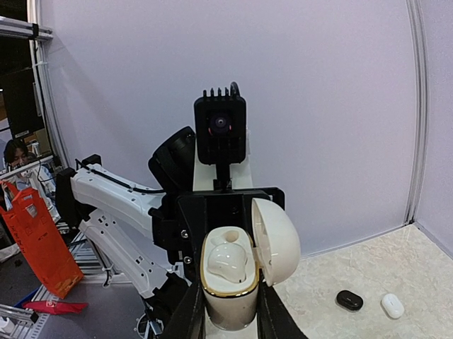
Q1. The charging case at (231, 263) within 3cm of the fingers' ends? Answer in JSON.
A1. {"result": true}

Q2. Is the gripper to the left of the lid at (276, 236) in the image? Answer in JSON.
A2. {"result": true}

